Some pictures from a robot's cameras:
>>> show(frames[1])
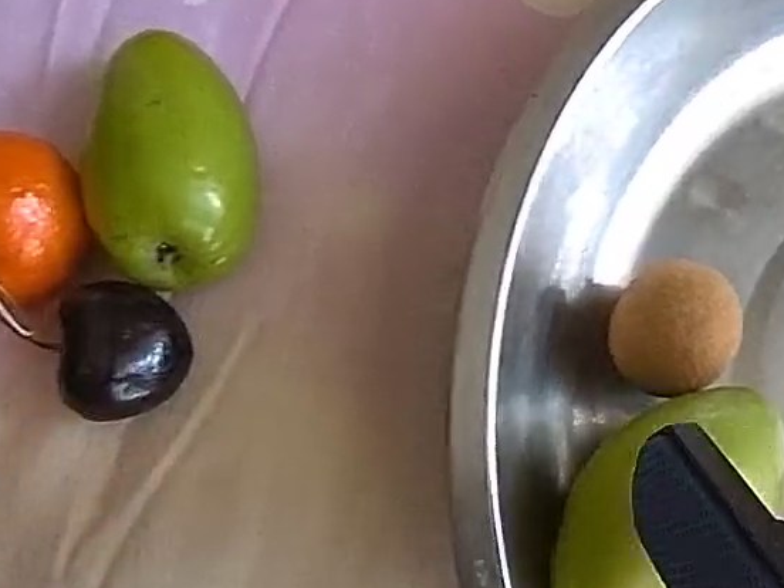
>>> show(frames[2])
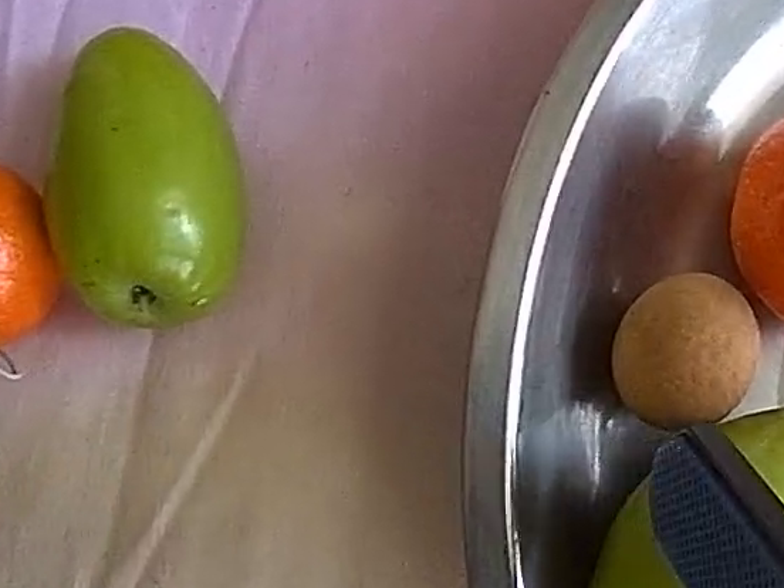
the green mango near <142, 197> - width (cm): 3.6
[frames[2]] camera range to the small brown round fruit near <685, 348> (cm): 13.0
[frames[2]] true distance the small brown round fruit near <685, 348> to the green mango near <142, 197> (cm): 9.4
